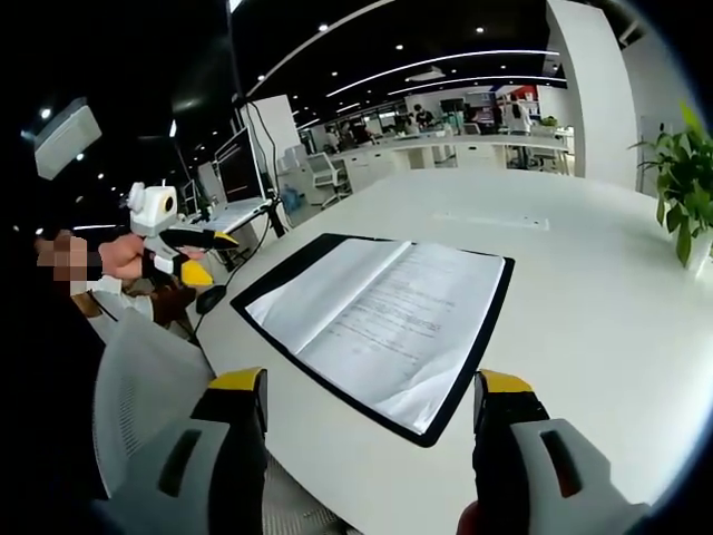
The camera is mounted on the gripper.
Can you tell how far the folder at pixel <490, 313> is from the camera, in m? Roughly is fine. Digits only.
0.3

In this image, is pixel <401, 164> over 1 m away from the camera?
Yes

How much distance separates the camera from pixel <259, 94>, in m? Roughly is fine. Digits only.
3.3

Quick one: depth of pixel <243, 279>, in m? Roughly is fine. Digits only.
0.5

Is pixel <316, 159> or is pixel <413, 472> the farther one from the camera?
pixel <316, 159>

